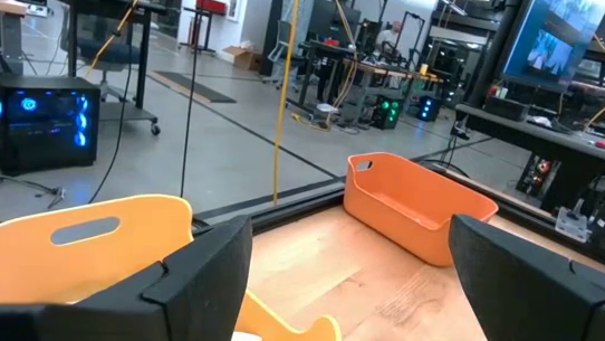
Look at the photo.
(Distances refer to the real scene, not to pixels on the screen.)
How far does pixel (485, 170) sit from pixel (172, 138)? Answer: Approximately 2.58 m.
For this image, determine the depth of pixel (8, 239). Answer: Approximately 0.23 m.
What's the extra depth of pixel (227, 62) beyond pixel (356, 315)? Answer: Approximately 4.79 m.
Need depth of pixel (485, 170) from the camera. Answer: Approximately 3.11 m.
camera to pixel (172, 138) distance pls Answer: Approximately 2.53 m.
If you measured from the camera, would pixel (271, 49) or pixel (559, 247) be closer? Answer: Pixel (559, 247).
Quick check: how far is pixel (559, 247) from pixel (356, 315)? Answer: Approximately 0.47 m.
